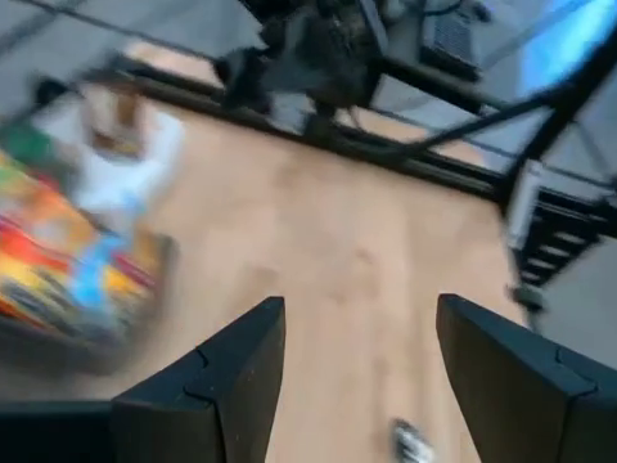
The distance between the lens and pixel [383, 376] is 49 cm.
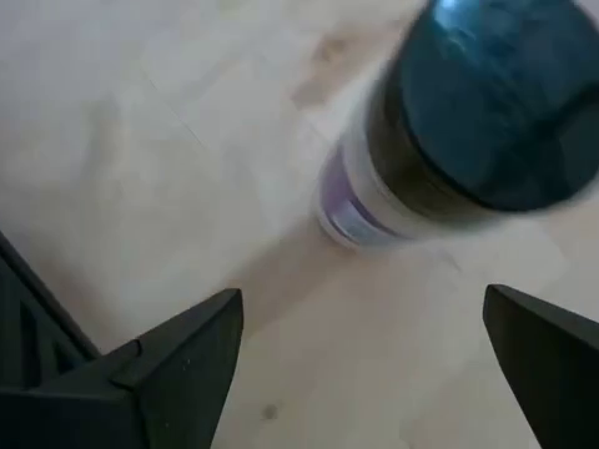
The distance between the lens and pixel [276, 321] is 18 cm.
